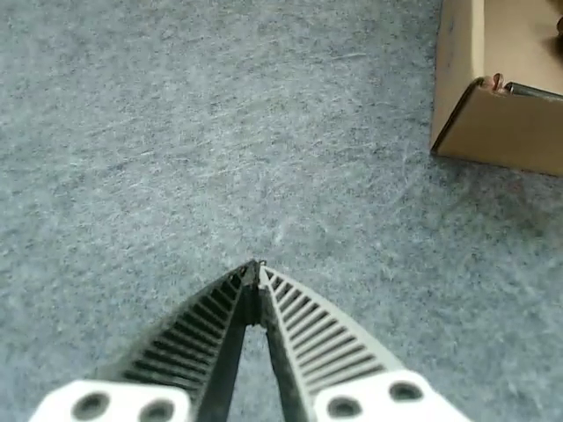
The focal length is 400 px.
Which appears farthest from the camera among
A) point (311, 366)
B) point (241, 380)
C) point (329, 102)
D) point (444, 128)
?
point (329, 102)

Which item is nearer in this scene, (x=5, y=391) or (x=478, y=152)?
(x=5, y=391)

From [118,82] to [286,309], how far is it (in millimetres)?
179

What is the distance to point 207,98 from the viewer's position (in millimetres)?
216

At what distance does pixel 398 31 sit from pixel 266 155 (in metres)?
0.114

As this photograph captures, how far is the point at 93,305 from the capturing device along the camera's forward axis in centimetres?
17.0

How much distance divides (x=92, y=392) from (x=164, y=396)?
0.53 inches

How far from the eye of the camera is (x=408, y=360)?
157 mm

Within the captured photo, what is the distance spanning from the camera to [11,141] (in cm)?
20.8

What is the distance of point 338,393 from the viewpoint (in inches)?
2.94

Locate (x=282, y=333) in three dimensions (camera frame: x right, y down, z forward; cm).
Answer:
(0.0, 3.0, 9.6)

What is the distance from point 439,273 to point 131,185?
0.149 m

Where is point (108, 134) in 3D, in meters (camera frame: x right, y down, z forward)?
(-0.090, -0.040, 0.208)

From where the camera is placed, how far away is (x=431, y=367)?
156 millimetres

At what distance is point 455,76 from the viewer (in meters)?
0.179

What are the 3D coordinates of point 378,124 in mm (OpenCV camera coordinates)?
(51, -45, 206)

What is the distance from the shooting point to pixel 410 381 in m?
0.077

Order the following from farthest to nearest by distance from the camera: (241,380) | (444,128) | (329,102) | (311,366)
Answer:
(329,102), (444,128), (241,380), (311,366)

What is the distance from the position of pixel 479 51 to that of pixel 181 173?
0.141 metres

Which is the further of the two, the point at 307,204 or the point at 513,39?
the point at 513,39

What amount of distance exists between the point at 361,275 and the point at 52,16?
0.245 m

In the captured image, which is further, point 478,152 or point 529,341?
point 478,152

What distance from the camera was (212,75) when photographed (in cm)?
22.4
